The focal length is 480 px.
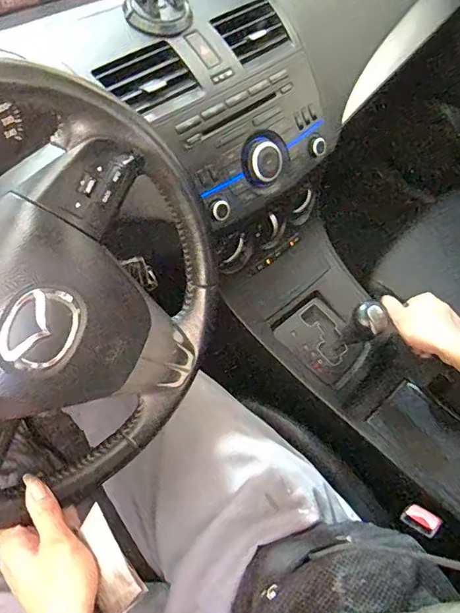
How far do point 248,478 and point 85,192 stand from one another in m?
0.363

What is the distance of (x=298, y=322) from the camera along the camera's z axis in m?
0.717

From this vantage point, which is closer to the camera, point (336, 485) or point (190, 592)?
point (190, 592)

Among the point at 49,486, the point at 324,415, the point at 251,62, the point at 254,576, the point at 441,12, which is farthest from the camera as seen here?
the point at 441,12

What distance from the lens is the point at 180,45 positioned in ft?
1.843

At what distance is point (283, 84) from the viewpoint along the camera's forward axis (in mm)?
620

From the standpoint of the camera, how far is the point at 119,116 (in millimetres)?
366

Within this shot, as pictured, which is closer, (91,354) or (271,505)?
(91,354)

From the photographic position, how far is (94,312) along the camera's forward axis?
16.60 inches

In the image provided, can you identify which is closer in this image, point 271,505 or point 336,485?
point 271,505

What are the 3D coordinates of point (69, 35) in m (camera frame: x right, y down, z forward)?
(-0.188, -0.318, 0.560)

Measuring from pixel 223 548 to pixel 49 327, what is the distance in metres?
0.312

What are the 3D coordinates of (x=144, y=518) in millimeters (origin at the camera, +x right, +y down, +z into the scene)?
(-107, 266, 599)

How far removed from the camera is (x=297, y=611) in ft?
1.366

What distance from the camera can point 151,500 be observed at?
59.7cm

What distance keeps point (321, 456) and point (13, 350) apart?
460 millimetres

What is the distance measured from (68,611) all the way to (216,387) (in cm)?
31.4

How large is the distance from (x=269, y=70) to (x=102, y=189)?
35.0 centimetres

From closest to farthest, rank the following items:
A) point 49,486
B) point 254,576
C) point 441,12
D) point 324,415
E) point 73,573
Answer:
point 73,573 < point 49,486 < point 254,576 < point 324,415 < point 441,12

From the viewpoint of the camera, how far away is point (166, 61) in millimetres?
570

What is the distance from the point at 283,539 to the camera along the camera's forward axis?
0.521 m

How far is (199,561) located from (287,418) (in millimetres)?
240

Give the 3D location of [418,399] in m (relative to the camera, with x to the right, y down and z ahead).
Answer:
(0.270, 0.133, 0.683)
